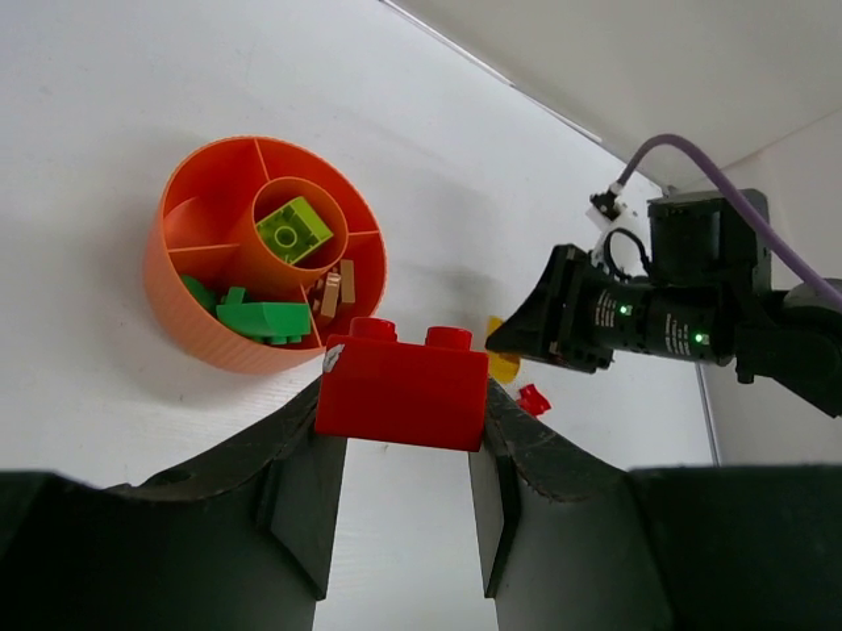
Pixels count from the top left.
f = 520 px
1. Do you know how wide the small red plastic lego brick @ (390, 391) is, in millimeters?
It measures about 20 mm.
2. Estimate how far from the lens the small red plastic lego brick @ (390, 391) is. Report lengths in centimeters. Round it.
It's about 10 cm away.
